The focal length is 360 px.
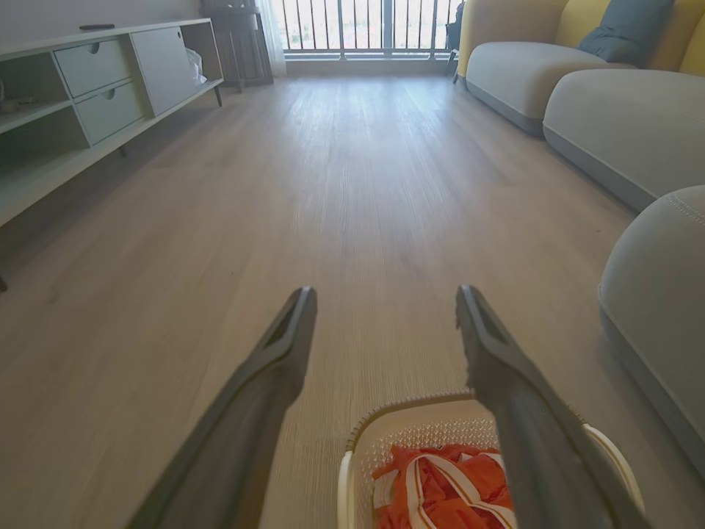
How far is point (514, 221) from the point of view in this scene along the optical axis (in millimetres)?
1058

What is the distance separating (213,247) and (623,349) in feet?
3.273

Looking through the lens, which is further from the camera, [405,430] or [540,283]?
[540,283]

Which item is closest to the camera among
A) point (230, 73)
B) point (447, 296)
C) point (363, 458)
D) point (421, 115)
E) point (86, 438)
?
point (363, 458)

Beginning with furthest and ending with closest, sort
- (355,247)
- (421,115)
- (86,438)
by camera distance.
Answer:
1. (421,115)
2. (355,247)
3. (86,438)

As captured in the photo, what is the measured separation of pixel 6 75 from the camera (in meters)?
1.038

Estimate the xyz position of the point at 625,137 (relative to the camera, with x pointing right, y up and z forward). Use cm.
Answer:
(84.7, 39.6, 100.8)

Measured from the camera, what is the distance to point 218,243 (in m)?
1.065

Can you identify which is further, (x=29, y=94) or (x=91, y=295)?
(x=29, y=94)

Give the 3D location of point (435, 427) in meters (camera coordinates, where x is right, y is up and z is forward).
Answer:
(0.110, -0.219, 0.478)

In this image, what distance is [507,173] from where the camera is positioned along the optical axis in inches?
52.82

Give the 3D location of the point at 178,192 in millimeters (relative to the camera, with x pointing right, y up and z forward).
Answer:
(-617, 260, 1355)

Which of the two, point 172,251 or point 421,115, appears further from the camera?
point 421,115

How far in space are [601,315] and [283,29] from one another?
3370 mm

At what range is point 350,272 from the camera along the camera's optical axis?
91.4 cm

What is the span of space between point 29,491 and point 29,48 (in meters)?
1.011

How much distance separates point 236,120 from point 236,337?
1.679m

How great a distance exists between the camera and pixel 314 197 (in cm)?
126.0

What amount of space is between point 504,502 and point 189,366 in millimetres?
587

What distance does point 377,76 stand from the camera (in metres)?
3.046

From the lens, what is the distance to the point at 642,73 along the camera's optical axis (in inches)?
45.85

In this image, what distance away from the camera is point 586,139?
3.895ft

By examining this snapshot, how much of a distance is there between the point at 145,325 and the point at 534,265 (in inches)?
36.42
